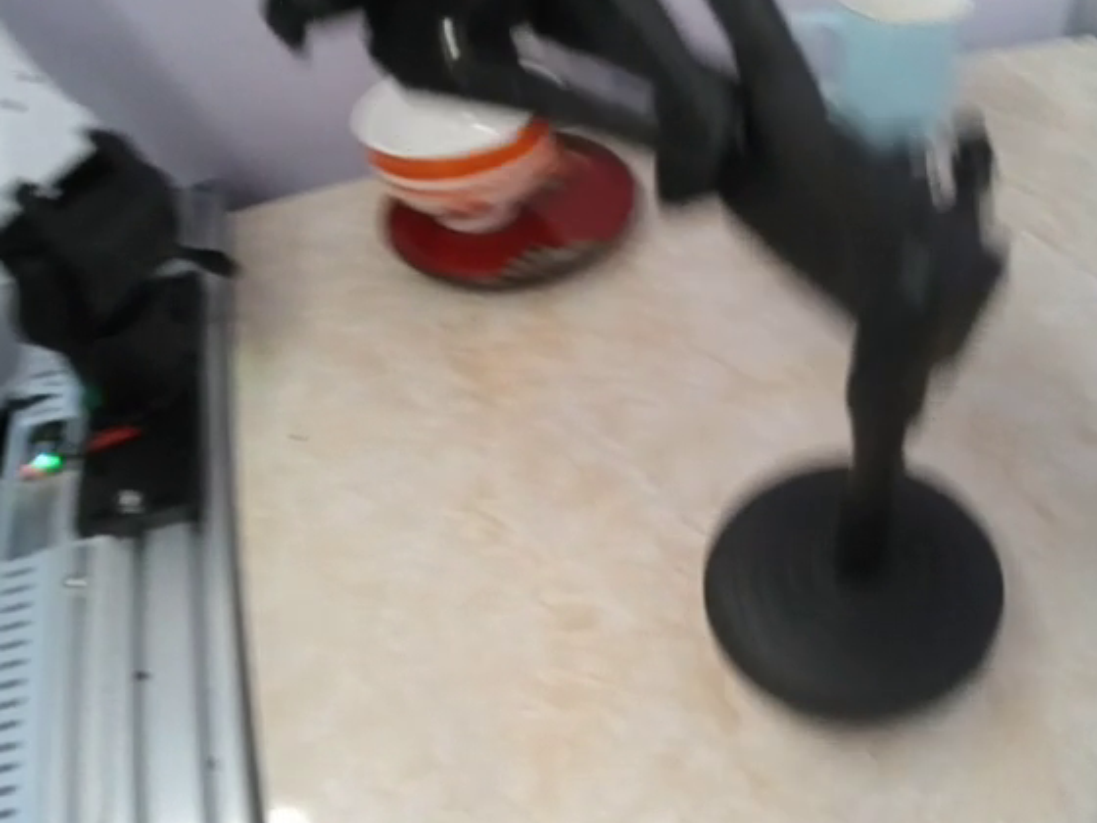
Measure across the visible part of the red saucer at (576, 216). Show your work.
Real size: about 15.0 cm
Edges: (410, 266), (634, 176)
Apparent size = sqrt((634 - 410)^2 + (266 - 176)^2) = 241 px
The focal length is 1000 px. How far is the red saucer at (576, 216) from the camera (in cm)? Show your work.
Depth = focal length * real size / apparent size = 1000 * 15.0 / 241 = 62.2 cm
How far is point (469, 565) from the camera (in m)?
0.44
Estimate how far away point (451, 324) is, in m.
0.56
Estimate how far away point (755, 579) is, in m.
0.38
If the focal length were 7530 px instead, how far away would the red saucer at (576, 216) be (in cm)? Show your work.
Depth = focal length * real size / apparent size = 7530 * 15.0 / 241 = 468.7 cm
